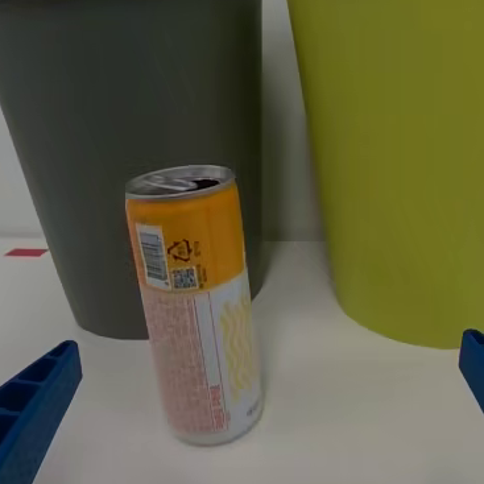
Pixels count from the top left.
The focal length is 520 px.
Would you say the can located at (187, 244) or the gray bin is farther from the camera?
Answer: the gray bin
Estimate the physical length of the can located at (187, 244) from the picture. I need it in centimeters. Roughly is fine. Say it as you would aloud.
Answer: fourteen centimetres
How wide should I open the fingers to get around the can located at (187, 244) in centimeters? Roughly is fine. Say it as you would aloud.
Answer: five centimetres
